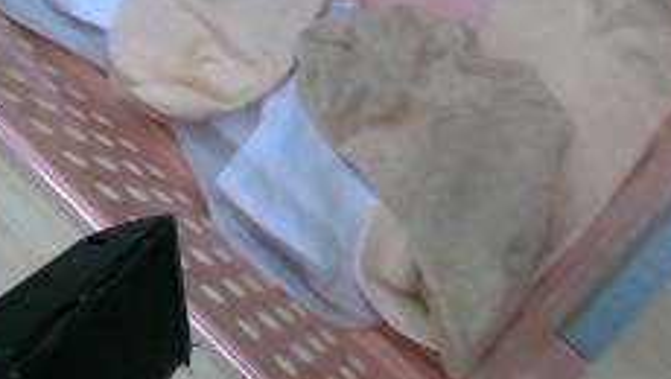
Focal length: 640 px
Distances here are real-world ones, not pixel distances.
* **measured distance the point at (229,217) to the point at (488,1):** 133 millimetres.
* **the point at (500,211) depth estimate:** 209 millimetres.
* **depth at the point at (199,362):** 265 millimetres.
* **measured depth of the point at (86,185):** 196 millimetres.
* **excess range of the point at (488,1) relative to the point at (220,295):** 56 millimetres.
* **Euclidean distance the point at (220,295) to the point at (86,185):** 50 millimetres.
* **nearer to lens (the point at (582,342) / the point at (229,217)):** The point at (582,342).
